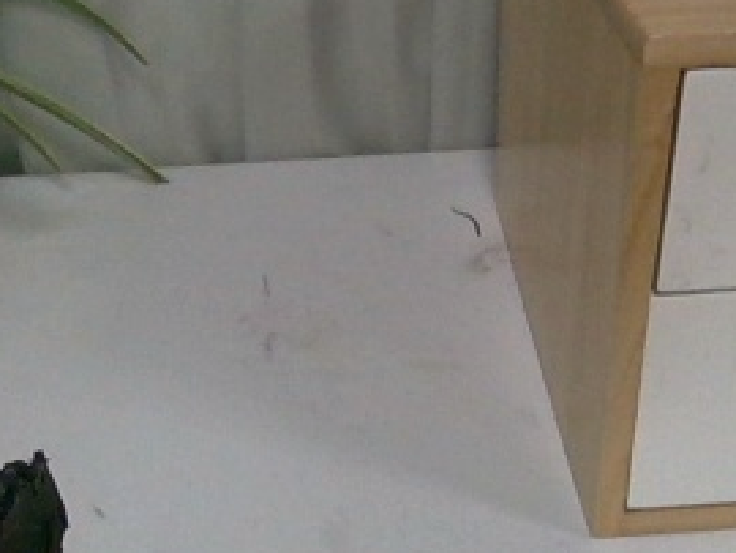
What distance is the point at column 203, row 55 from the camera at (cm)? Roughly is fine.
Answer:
I'd say 64 centimeters.
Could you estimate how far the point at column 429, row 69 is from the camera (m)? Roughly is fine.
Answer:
It's roughly 0.66 meters from the lens.
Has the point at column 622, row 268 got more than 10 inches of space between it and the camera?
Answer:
Yes.
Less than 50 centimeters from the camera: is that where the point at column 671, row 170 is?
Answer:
Yes.
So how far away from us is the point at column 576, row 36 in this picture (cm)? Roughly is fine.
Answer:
39 centimeters or so.
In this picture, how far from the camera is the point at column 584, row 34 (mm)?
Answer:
Looks like 379 millimeters.
